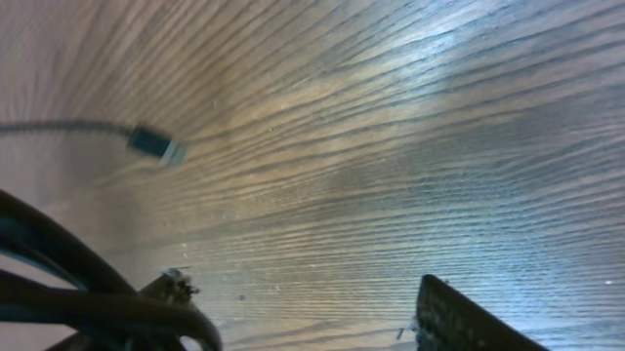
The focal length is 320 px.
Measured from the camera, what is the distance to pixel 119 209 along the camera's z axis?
31.1 cm

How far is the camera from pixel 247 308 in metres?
0.27

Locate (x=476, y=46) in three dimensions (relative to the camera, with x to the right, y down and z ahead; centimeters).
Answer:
(7.6, -5.8, 14.4)

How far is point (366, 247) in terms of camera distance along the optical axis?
0.658ft

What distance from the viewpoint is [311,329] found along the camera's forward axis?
0.24 m

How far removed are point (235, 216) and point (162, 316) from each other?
171mm

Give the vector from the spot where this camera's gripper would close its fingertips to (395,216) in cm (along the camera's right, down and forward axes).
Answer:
(5.1, -1.0, 9.1)

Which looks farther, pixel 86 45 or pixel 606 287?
pixel 86 45

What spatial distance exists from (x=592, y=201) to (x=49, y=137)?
1.465 ft

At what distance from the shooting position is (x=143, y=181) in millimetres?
281

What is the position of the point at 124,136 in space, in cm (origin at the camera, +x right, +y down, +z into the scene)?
(-16.1, -3.2, 27.4)

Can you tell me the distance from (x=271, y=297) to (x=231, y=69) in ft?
0.57

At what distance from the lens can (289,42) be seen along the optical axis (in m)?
0.18

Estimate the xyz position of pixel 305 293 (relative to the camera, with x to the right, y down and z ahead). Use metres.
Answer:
(-0.003, 0.090, 0.236)

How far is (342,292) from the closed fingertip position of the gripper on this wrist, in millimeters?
136

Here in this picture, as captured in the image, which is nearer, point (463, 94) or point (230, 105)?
point (463, 94)

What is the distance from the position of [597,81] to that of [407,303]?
0.494 feet

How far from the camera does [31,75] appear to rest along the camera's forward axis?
31.0 cm

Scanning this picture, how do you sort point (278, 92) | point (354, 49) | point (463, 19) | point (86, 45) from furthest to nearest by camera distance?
point (86, 45) → point (278, 92) → point (354, 49) → point (463, 19)

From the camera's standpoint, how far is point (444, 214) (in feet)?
0.57

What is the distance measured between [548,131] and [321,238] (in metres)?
0.14

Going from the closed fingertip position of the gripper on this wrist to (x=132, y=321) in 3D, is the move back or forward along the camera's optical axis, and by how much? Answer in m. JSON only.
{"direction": "back", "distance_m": 0.030}

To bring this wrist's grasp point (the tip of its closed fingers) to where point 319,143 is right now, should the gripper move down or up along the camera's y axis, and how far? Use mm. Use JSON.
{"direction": "up", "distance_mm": 53}

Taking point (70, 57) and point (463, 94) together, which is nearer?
point (463, 94)

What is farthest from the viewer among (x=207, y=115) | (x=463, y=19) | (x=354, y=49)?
(x=207, y=115)

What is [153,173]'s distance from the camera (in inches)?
10.69

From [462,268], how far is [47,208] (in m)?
0.45
